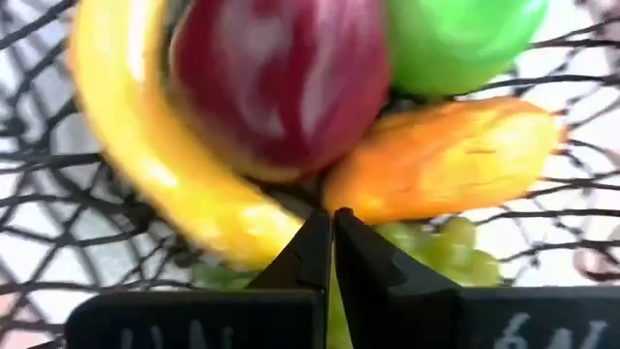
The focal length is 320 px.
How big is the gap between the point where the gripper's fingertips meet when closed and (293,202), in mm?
44

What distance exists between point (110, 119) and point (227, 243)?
66 mm

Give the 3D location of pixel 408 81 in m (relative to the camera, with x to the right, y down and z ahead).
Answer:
(0.044, -0.040, 0.137)

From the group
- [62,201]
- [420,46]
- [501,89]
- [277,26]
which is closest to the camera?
[277,26]

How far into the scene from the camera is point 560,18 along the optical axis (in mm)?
198

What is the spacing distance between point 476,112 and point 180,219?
0.132 meters

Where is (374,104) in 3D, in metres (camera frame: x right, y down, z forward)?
(0.026, -0.027, 0.122)

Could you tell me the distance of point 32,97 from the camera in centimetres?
15.3

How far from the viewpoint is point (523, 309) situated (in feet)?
0.112

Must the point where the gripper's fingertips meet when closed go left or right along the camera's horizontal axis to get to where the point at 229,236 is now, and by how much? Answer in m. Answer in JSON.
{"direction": "left", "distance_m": 0.041}

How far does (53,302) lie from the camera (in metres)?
0.158

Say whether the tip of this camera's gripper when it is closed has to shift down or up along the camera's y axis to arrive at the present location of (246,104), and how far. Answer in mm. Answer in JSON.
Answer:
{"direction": "up", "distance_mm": 41}

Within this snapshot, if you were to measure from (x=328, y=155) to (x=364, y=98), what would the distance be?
0.025 m

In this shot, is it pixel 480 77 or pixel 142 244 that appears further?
pixel 142 244

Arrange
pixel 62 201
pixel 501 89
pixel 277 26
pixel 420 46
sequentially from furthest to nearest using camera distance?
pixel 501 89 > pixel 62 201 > pixel 420 46 > pixel 277 26

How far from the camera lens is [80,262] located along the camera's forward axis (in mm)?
160

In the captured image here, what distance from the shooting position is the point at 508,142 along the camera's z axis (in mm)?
137

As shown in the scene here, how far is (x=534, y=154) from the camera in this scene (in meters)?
0.139

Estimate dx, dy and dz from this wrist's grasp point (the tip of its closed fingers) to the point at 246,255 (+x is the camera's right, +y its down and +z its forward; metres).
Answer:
(-0.034, 0.013, 0.013)

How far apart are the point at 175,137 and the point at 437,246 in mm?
117

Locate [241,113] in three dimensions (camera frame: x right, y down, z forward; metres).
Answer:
(-0.022, -0.020, 0.106)

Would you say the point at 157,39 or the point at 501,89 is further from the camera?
the point at 501,89

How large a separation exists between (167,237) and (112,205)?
0.103 feet

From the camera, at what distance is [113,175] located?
15.8 centimetres

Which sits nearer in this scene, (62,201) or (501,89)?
(62,201)

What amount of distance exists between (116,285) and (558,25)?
0.300 m

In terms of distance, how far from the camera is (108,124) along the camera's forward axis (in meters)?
0.121
